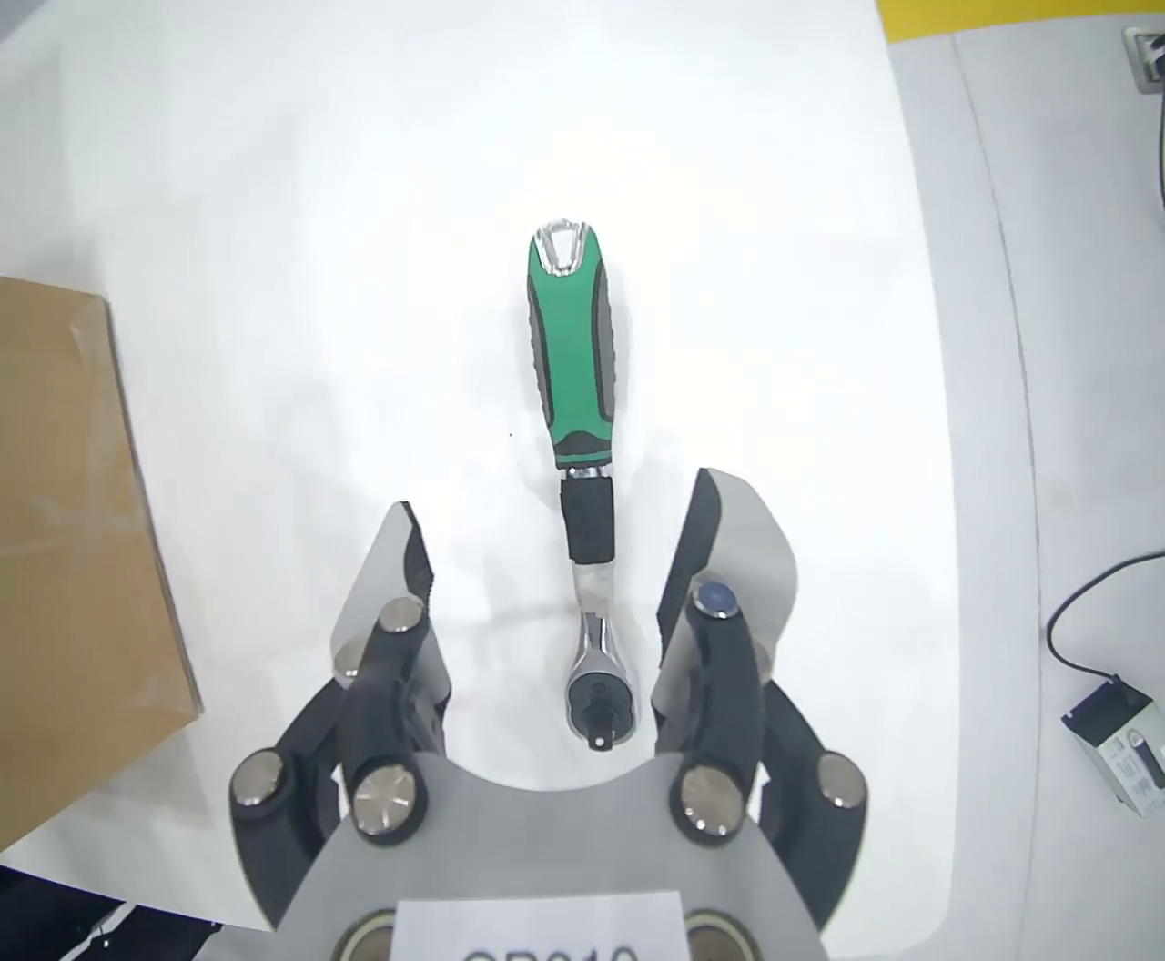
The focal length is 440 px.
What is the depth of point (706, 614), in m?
0.080
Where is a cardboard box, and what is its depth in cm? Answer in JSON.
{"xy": [95, 672], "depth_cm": 19.4}
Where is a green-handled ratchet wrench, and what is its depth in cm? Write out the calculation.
Location: (572, 338)
Edges: (561, 221), (609, 749)
Apparent size = sqrt((609 - 561)**2 + (749 - 221)**2) = 530 px
Physical size ~ 19.0 cm
Depth = focal length * physical size / apparent size = 440 * 19.0 / 530 = 15.8 cm
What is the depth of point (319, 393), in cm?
19.8
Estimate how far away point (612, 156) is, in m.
0.158
